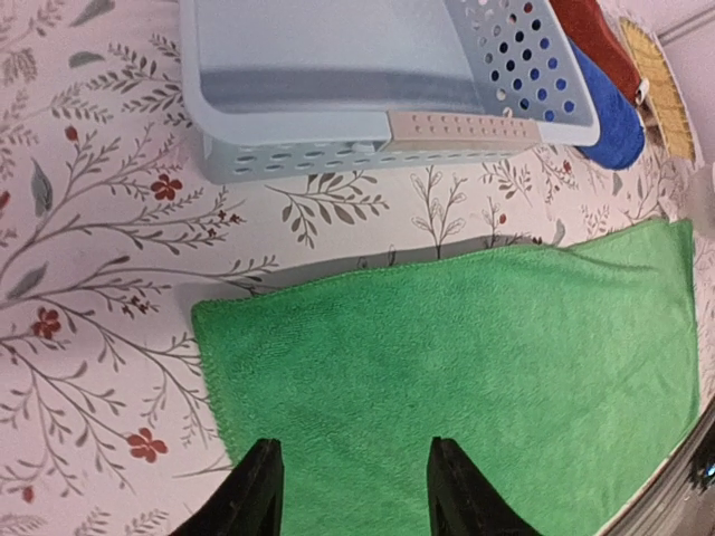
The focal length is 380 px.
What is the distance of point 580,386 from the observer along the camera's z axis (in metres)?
0.259

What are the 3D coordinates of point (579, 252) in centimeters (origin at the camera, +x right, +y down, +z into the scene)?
(18.5, -0.8, 27.6)

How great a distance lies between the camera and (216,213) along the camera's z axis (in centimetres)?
17.8

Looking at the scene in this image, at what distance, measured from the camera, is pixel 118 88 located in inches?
6.43

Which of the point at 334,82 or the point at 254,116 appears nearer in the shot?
the point at 254,116

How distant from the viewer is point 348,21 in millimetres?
216

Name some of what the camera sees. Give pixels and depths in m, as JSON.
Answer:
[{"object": "towel", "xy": [469, 356], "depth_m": 0.220}]

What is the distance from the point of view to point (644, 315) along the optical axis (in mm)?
313

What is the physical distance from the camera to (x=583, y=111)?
0.589 feet

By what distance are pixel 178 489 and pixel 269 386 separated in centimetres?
7.4

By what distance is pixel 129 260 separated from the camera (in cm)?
15.9

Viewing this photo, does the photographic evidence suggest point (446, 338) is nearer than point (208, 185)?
No

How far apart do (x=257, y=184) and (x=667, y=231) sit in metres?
0.472

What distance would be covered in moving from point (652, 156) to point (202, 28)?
0.510 metres

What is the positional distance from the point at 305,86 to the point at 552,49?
0.152m

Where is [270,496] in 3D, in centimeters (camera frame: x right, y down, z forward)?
(-2.2, 6.2, 8.7)

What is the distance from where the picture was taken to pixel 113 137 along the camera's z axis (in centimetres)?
16.1

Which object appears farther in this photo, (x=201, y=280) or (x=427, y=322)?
(x=427, y=322)
